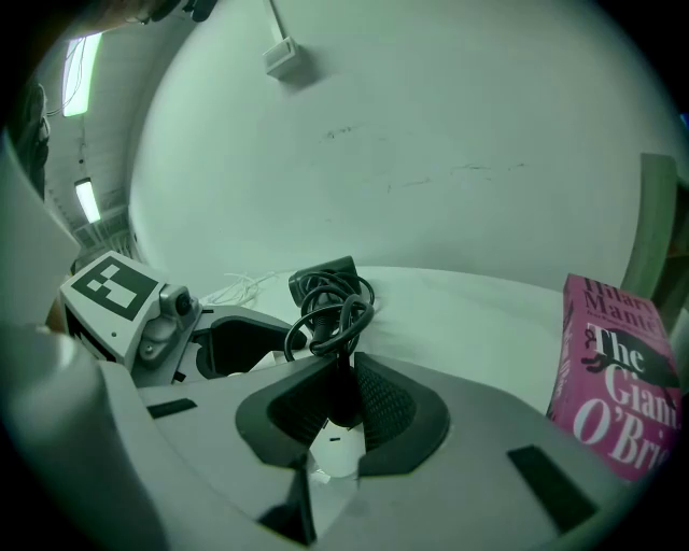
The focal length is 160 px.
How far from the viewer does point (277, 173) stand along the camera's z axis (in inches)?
14.71

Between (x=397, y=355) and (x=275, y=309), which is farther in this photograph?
(x=275, y=309)

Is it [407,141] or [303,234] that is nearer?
[407,141]

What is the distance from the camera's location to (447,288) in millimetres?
237

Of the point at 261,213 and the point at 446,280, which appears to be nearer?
the point at 446,280

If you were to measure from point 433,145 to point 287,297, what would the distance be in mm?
444

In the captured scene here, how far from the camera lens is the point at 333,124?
0.920 ft

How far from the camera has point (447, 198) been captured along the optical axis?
286mm

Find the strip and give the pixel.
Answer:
(335,452)

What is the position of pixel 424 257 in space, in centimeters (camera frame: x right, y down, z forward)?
(18.5, -3.9, 36.0)

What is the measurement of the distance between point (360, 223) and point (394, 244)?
9.6cm

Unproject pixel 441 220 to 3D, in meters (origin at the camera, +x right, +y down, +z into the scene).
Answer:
(0.206, -0.116, 0.309)

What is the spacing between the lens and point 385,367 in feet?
0.272

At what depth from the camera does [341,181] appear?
1.114 feet

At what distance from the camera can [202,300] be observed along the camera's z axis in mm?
512

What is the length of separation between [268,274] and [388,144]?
509 millimetres

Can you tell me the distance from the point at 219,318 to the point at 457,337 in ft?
0.844

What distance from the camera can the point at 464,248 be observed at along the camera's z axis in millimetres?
317
